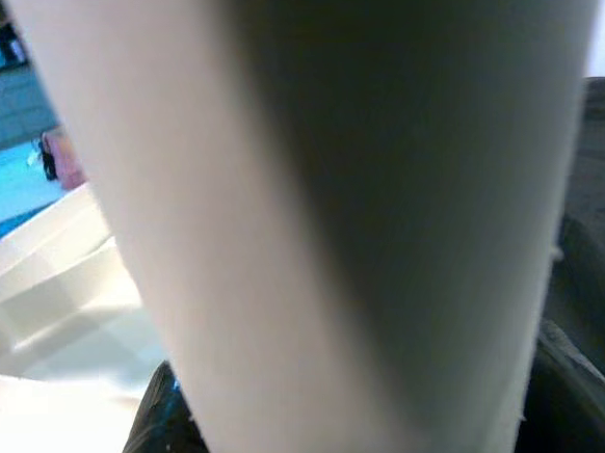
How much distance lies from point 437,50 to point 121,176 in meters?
0.037

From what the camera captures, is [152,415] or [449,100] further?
[152,415]

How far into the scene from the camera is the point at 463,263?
4.9cm

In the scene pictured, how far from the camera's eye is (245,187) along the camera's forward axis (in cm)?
4.4

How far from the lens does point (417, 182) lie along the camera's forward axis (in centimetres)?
4.3

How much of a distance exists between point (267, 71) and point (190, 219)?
18 millimetres

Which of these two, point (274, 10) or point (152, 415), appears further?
point (152, 415)

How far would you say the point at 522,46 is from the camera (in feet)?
0.132

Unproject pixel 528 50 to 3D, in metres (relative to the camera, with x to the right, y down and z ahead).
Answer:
(0.022, -0.017, 0.041)

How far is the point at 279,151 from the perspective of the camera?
42mm

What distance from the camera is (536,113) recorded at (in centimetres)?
4.4

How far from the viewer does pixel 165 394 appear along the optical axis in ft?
0.214

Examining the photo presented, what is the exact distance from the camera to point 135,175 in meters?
0.048

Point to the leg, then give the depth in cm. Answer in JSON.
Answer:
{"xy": [319, 214], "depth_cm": 4.4}

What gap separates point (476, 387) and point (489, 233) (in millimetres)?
24

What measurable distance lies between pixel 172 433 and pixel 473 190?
52 millimetres

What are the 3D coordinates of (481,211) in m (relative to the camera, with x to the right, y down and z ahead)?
(0.020, -0.002, 0.046)
